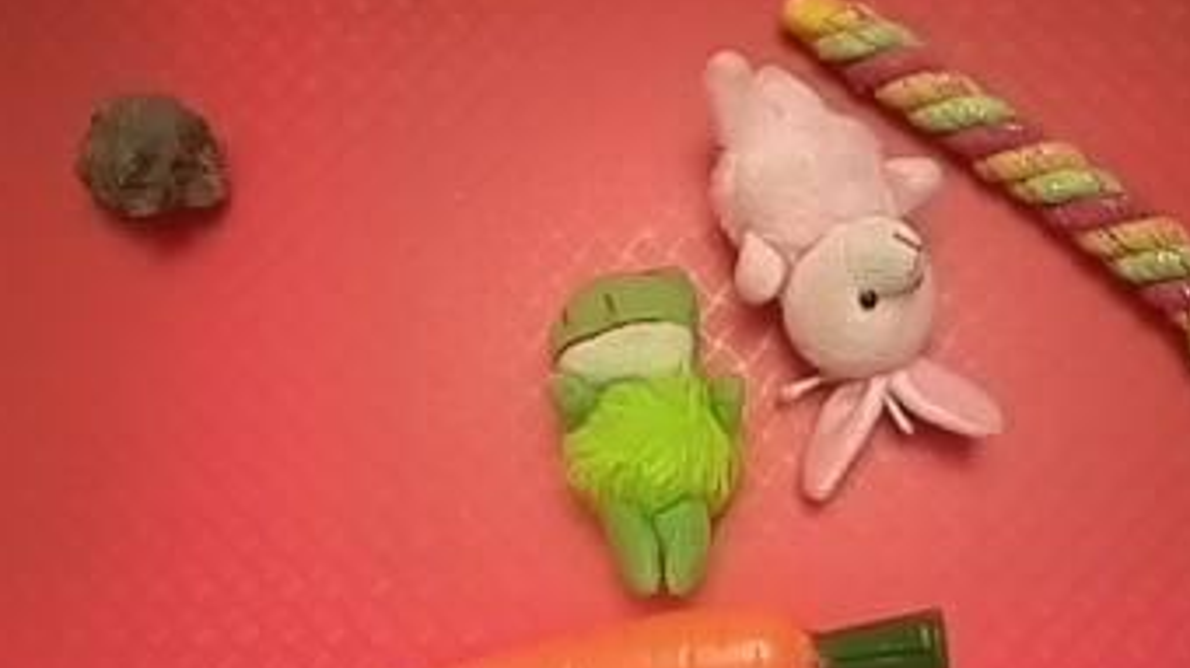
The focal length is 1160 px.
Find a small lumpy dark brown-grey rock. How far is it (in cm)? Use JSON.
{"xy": [152, 152], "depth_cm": 27.9}
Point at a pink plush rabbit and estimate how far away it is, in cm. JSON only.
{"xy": [827, 260], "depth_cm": 27.0}
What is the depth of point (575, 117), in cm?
30.2
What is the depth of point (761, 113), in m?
0.274
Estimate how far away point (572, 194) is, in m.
0.300
